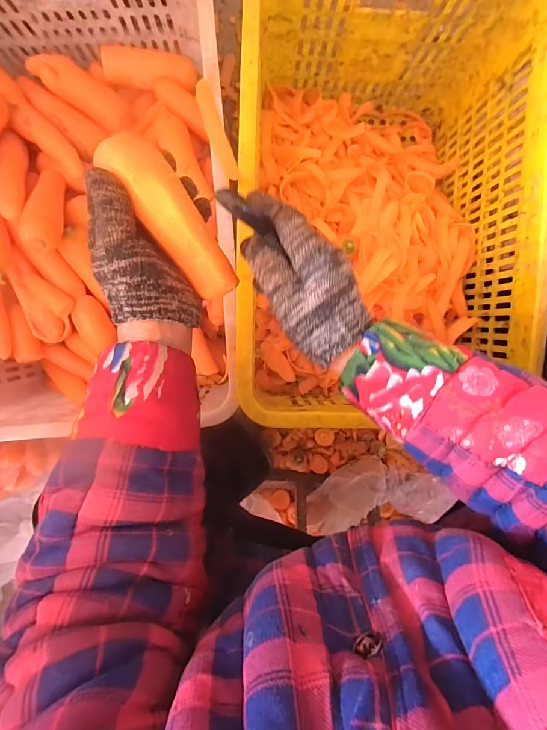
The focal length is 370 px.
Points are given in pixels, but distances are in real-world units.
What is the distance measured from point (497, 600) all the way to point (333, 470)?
0.556 meters

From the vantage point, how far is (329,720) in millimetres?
157

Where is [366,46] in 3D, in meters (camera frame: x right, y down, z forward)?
(0.132, -0.453, 0.508)

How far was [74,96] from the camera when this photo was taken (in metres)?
0.499

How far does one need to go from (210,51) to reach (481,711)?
0.564 metres

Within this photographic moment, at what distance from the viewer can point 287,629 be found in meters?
0.191

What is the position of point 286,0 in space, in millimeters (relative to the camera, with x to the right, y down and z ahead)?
(16, -440, 429)

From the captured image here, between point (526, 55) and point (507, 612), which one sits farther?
point (526, 55)

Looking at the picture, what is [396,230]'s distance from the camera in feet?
1.697

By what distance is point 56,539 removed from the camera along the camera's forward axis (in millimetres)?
233

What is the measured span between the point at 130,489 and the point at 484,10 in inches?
25.89

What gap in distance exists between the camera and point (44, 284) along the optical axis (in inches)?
18.39

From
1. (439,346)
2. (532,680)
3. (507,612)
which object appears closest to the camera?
(532,680)

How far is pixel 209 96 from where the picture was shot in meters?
0.388

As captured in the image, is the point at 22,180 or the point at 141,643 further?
the point at 22,180

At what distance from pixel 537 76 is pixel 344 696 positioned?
612mm

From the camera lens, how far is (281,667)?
171 mm

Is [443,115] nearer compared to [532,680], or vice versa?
[532,680]

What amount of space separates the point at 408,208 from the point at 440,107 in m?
0.250

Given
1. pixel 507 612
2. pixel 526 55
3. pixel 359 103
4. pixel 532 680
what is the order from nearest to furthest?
pixel 532 680 → pixel 507 612 → pixel 526 55 → pixel 359 103

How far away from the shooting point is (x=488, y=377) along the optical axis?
24.1 cm

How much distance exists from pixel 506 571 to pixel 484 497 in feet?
0.214

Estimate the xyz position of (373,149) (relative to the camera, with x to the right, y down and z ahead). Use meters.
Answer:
(0.168, -0.362, 0.603)
